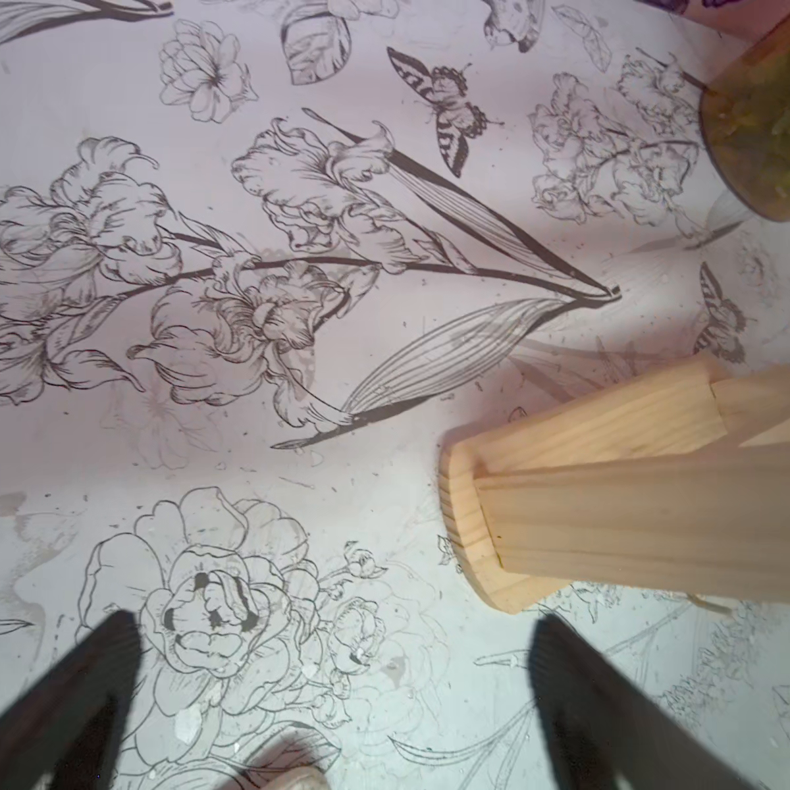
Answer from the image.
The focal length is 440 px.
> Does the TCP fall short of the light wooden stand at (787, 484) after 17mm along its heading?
Yes.
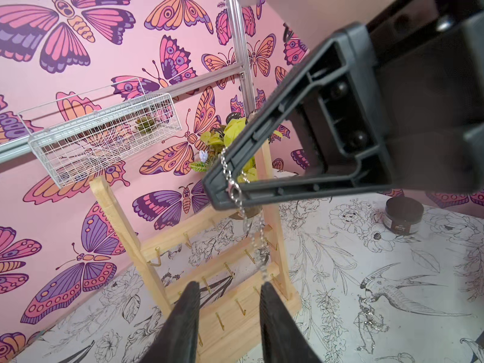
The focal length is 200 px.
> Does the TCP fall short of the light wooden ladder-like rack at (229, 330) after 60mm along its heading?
Yes.
